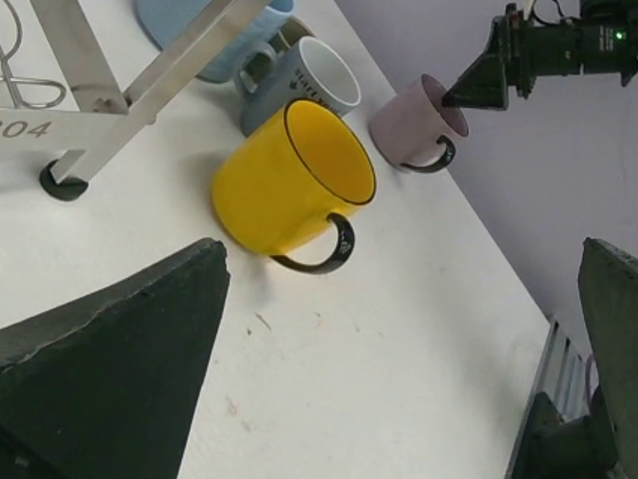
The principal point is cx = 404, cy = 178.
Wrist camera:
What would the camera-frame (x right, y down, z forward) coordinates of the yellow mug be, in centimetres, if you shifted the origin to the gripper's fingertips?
(-6.6, -1.9, 21.9)
